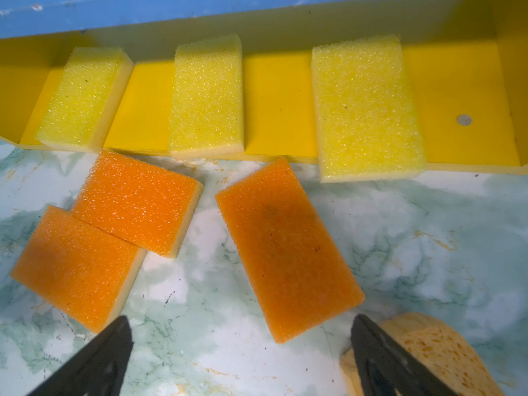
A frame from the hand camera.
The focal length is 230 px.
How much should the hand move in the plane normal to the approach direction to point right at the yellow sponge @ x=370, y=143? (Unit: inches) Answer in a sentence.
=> To line the gripper up with the yellow sponge @ x=370, y=143 in its own frame, it should move 4.0 in right and 1.8 in up.
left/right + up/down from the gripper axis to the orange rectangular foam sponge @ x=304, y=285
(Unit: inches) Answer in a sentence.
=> In the gripper's own frame, pointing the fingers straight at the orange rectangular foam sponge @ x=304, y=285 calls for a shift of 2.0 in right and 1.5 in down.
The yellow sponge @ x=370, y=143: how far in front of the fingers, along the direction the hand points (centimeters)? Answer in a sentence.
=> Depth-wise, along the approach, the yellow sponge @ x=370, y=143 lies in front of the fingers by 11.0 cm.
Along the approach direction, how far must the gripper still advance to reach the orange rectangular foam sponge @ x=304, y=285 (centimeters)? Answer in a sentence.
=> Ignoring sideways offset, the orange rectangular foam sponge @ x=304, y=285 is ahead of the fingertips along the gripper's axis by 5.9 cm.
